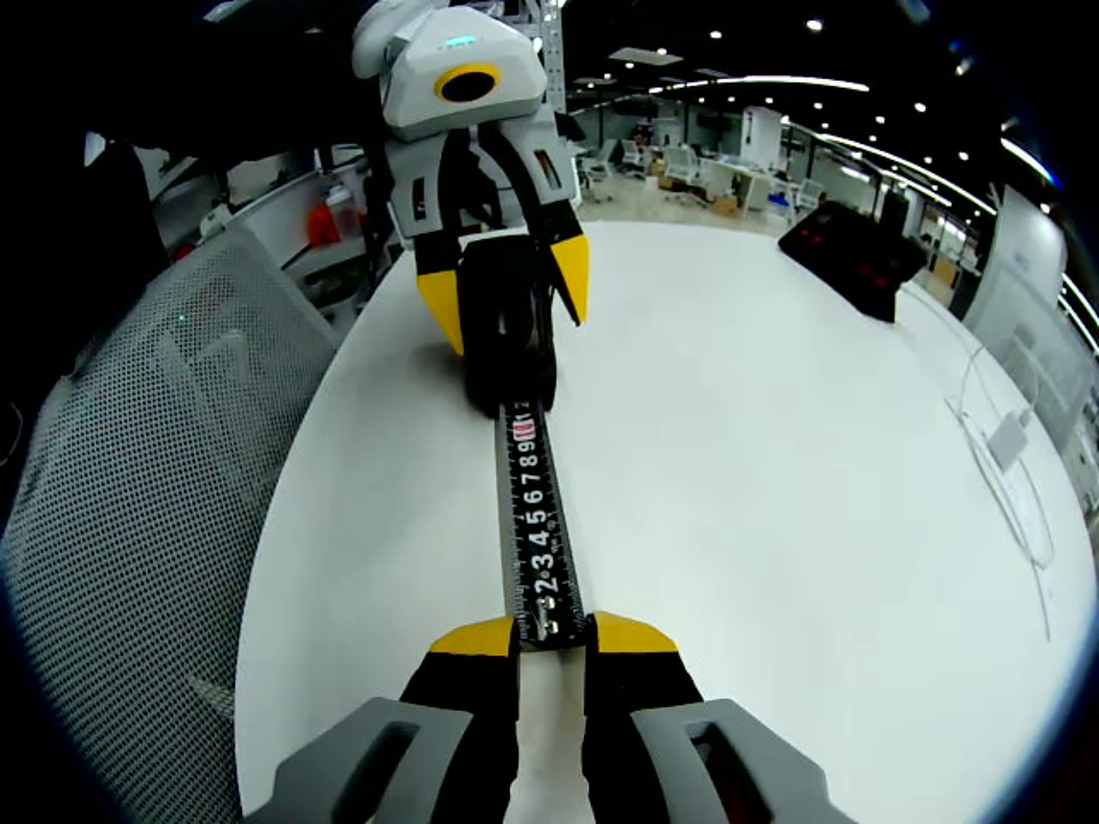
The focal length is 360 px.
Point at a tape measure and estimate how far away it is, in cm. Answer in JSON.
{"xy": [543, 593], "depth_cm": 12.1}
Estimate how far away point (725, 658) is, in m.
0.106
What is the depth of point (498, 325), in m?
0.178
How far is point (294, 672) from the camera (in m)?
0.101
